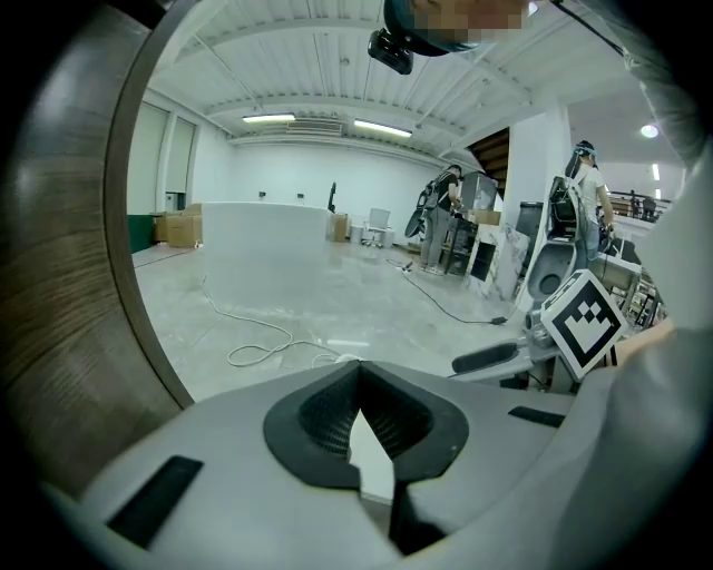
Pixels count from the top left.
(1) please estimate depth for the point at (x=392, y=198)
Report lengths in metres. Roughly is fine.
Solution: Depth: 4.34 m.
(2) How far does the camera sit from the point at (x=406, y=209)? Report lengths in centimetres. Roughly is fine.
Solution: About 444 cm from the camera.
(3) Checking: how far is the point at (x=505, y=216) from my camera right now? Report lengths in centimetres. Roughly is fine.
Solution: I'd estimate 215 cm.
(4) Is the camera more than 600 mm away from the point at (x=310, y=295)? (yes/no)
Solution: yes
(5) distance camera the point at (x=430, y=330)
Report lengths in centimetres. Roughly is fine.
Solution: It's 97 cm away.
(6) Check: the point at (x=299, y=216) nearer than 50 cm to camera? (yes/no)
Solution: no
